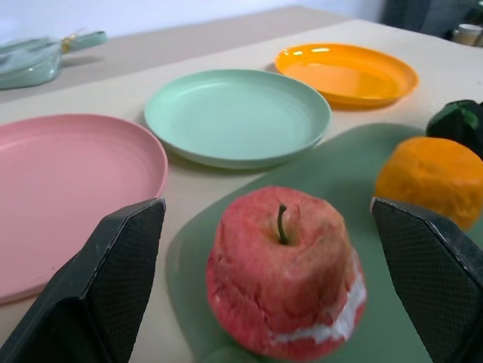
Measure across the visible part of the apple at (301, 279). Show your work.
True size: about 7.1 cm
Edge pixels: (209, 252), (366, 298)
Size in the image = sqrt((366 - 209)^2 + (298 - 252)^2) = 164 px
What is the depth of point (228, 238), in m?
0.132
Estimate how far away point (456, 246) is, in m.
0.065
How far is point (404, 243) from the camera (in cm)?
8.2
